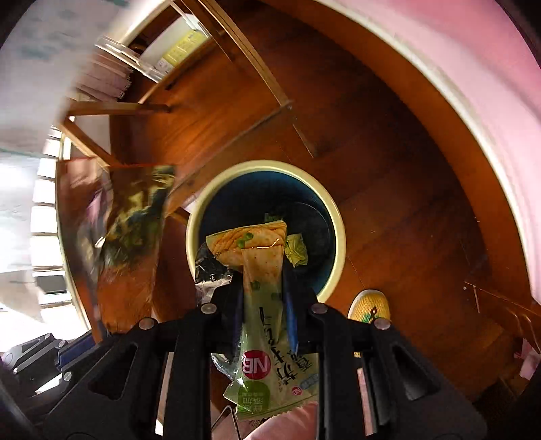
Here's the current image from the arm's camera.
**Give the pixel coordinates of a yellow slipper.**
x=369, y=306

**Distance from camera to point x=207, y=320: does it exceed 5.8 inches? Answer yes or no.**
no

